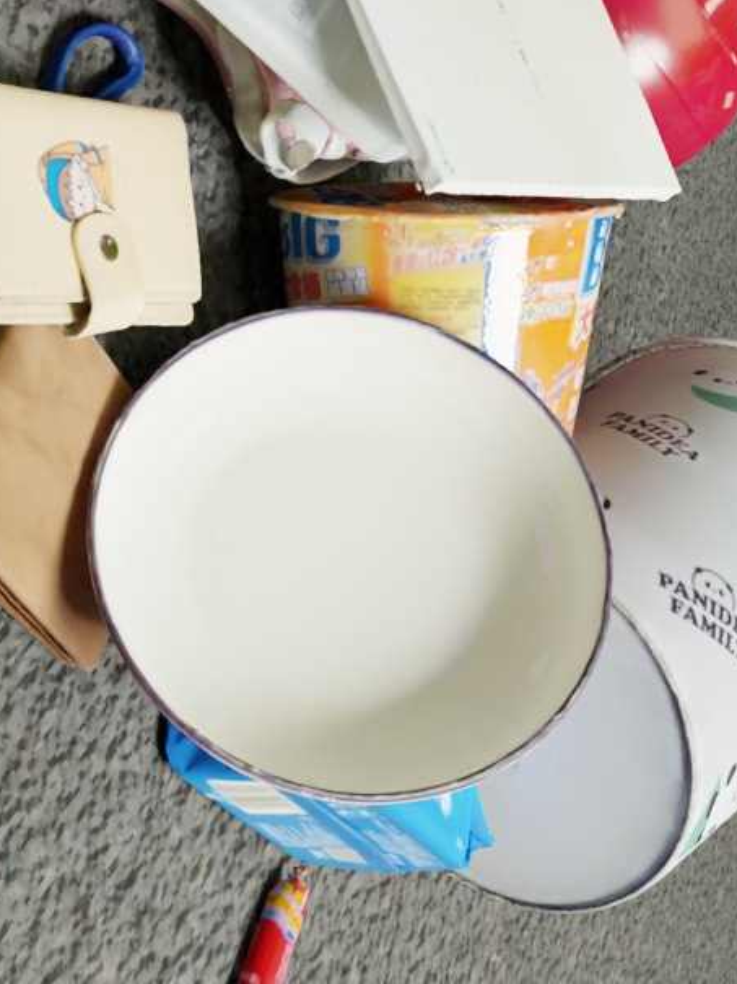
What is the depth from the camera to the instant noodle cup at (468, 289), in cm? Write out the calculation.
Opposite edges: (270, 203), (620, 205)
Real size across the line of sight: about 15.4 cm
Size in the image = sqrt((620 - 270)^2 + (205 - 203)^2) = 350 px
Focal length: about 1490 px
Distance from the camera = focal length * real size / size in the image = 1490 * 15.4 / 350 = 65.6 cm
